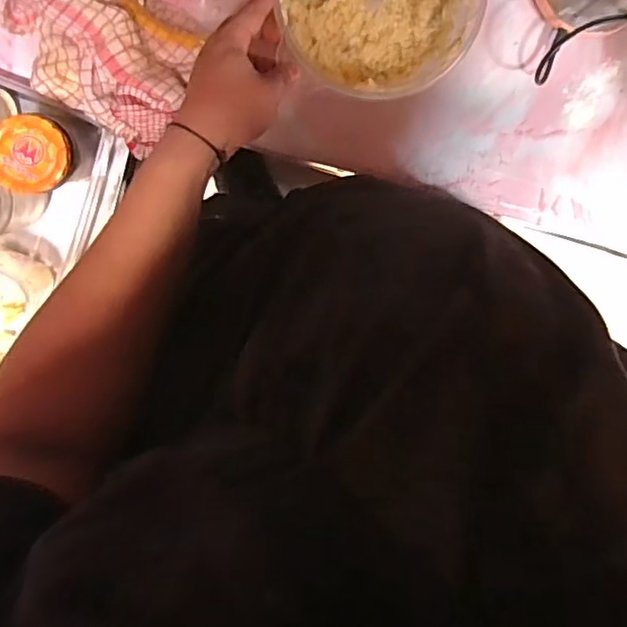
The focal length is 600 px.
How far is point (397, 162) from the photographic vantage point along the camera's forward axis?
0.59 m

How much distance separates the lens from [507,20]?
552 mm

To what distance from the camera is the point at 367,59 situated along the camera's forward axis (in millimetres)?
517

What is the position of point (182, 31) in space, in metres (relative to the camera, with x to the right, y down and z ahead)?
(-0.123, -0.268, 0.531)

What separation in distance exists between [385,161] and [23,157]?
1.086ft

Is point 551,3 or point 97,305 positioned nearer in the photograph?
point 97,305

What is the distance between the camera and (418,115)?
22.88 inches

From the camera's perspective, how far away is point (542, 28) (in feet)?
1.81

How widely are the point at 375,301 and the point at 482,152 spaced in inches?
14.04

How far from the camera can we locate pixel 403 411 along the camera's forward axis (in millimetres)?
250

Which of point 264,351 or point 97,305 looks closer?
point 264,351

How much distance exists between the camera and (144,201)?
0.39 m

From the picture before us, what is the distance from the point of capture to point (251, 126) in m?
0.42

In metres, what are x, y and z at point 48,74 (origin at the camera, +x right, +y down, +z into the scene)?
(-0.243, -0.222, 0.529)

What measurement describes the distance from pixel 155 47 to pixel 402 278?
0.36 metres

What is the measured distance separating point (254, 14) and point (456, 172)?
0.26 metres

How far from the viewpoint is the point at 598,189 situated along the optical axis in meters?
0.61

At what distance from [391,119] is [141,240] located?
0.31 meters

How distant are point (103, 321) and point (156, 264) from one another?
47 millimetres

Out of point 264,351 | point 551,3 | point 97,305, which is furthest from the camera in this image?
point 551,3

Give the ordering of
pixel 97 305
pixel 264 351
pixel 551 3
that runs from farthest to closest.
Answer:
pixel 551 3, pixel 97 305, pixel 264 351

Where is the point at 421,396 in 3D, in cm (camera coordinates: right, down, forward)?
(4.5, 3.1, 25.4)
